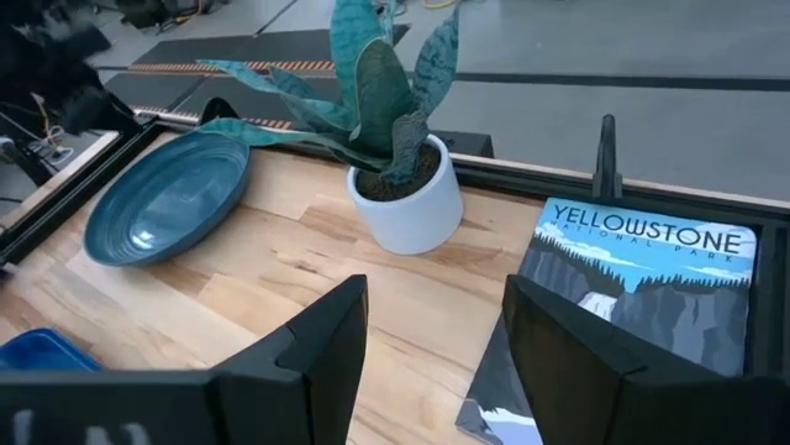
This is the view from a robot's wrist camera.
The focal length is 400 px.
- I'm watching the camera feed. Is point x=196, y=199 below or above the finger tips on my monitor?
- Point x=196, y=199 appears above the finger tips in the picture.
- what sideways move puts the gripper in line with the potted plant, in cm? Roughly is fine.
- Close to 3 cm left.
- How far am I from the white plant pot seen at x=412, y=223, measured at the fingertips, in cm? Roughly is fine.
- It measures 25 cm.
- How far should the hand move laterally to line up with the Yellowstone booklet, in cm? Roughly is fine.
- From here, 19 cm right.
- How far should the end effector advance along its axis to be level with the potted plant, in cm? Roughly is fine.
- That'd be 19 cm.
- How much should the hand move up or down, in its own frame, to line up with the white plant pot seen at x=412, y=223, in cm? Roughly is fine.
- It's 7 cm down in the gripper's frame.
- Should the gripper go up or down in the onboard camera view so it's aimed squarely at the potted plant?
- Up, in its own frame.
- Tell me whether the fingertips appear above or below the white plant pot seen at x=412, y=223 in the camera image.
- In the camera image, the fingertips are below the white plant pot seen at x=412, y=223.
